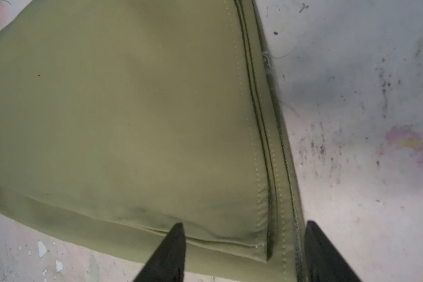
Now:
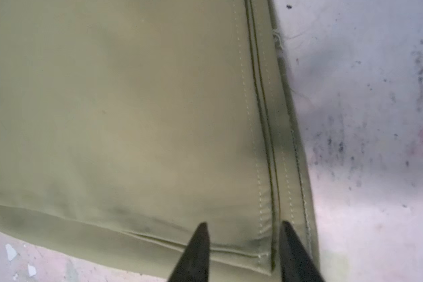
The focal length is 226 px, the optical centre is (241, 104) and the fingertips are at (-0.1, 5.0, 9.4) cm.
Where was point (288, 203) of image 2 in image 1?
[279, 199]
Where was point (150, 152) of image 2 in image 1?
[165, 155]
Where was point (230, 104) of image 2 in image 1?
[230, 114]
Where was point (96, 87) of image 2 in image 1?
[122, 101]
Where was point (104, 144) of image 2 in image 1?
[126, 149]
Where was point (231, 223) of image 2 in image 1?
[233, 218]
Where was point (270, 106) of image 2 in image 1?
[264, 114]
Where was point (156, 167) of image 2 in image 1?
[169, 168]
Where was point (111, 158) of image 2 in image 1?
[132, 161]
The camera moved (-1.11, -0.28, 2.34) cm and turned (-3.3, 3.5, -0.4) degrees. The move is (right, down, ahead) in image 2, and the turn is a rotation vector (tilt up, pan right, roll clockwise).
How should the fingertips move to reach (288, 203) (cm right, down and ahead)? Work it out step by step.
Match in image 1: (279, 199)
Lens distortion: small
Without the rotation = (279, 199) rotated by (3.3, -3.5, 0.4) degrees = (264, 184)
Shift in x = 264 − 288 = -24 px
Pixels from centre = 264 − 241 = 23 px
Depth = (focal length × move right − pixels from centre × move ahead) ÷ shift = (226 × (-1.11) − 23 × 2.34) ÷ (-24) = (-250.86 − 53.82) ÷ (-24) = -304.68 ÷ (-24) = 12.7 cm
Right of the camera ≈ 2.7 cm
Down from the camera ≈ 5.2 cm
Offset = (right, down, depth) − fingertips = (2.7, 5.2, 12.7) − (-0.1, 5.0, 9.4) = (2.8, 0.2, 3.3) cm
Would closing now pinch that exact spot? no
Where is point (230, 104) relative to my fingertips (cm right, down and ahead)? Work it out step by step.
Match in image 1: (230, 114)
Lens distortion: small
Without the rotation = (230, 114) rotated by (3.3, -3.5, 0.4) degrees = (216, 101)
Shift in x = 216 − 230 = -14 px
Pixels from centre = 216 − 241 = -25 px
Depth = (focal length × move right − pixels from centre × move ahead) ÷ shift = (226 × (-1.11) − (-25) × 2.34) ÷ (-14) = (-250.86 − (-58.5)) ÷ (-14) = -192.36 ÷ (-14) = 13.7 cm
Right of the camera = (x − centre x) × depth ÷ focal length = (230 − 241) × 13.7 ÷ 226 = -0.7 cm
Down from the camera = (y − centre y) × depth ÷ focal length = (104 − 104) × 13.7 ÷ 226 = 0.0 cm
Offset = (right, down, depth) − fingertips = (-0.7, 0.0, 13.7) − (-0.1, 5.0, 9.4) = (-0.6, -5.0, 4.3) cm
Would closing now pinch that exact spot? no
